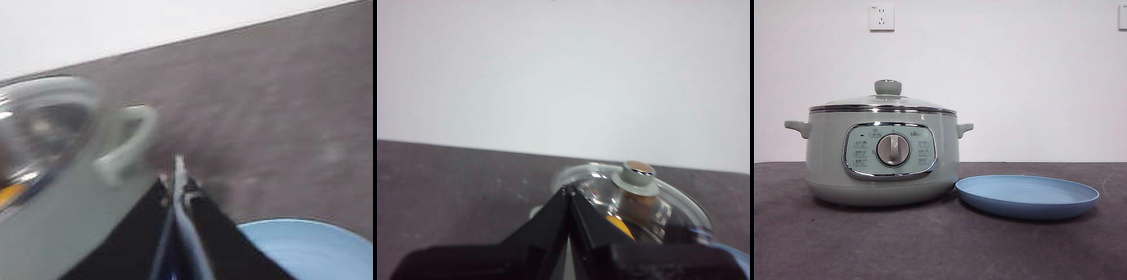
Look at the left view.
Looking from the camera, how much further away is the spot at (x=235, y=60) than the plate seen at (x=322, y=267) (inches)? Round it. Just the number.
14
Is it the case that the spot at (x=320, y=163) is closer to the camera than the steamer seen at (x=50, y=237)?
No.
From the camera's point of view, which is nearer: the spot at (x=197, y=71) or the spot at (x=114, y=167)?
spot at (x=114, y=167)
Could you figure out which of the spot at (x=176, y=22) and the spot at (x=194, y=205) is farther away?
spot at (x=176, y=22)
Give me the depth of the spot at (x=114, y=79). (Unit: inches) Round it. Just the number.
34
